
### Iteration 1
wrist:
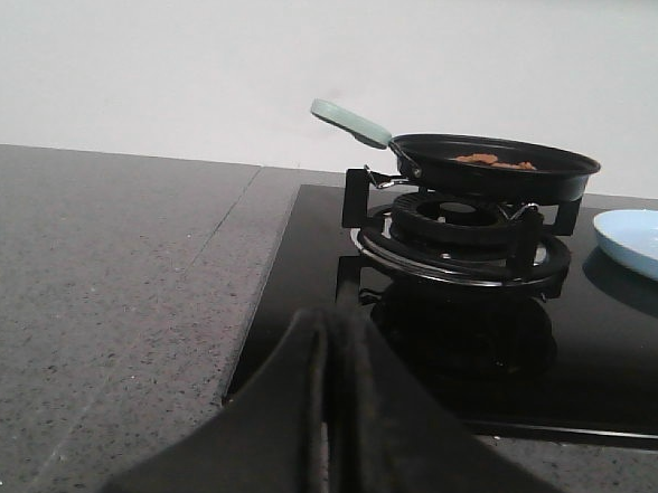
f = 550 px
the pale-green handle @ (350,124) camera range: 384mm
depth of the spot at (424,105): 703mm

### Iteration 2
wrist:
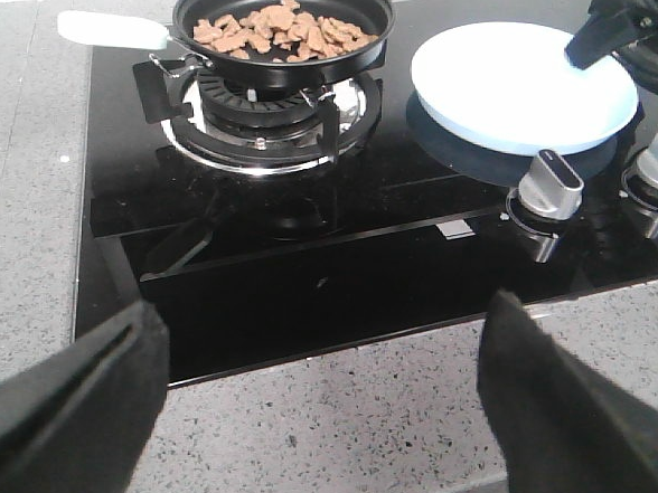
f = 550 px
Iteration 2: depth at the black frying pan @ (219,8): 447mm
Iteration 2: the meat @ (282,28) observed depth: 405mm
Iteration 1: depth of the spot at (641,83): 682mm
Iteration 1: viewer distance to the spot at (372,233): 449mm
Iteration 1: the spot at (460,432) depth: 74mm
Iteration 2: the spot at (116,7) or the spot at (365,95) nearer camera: the spot at (365,95)
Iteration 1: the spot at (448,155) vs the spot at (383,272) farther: the spot at (448,155)
